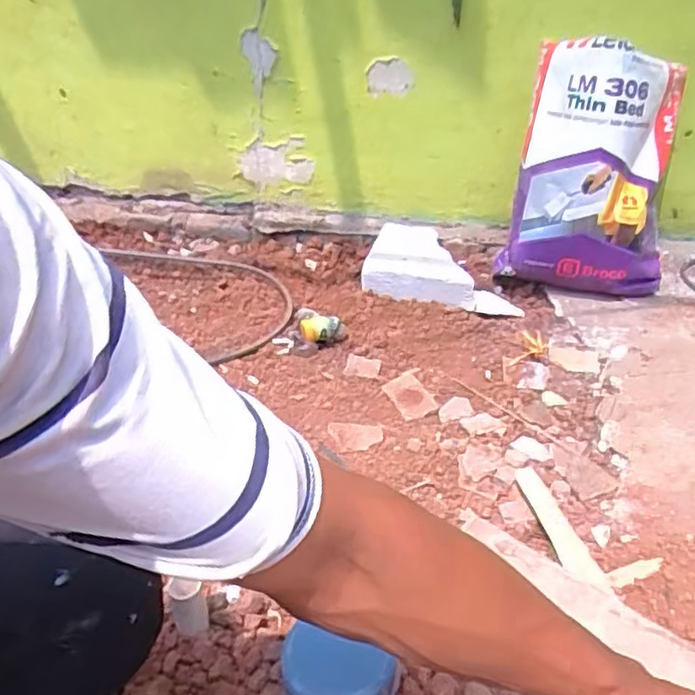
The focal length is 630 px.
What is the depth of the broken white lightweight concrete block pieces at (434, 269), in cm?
135.3
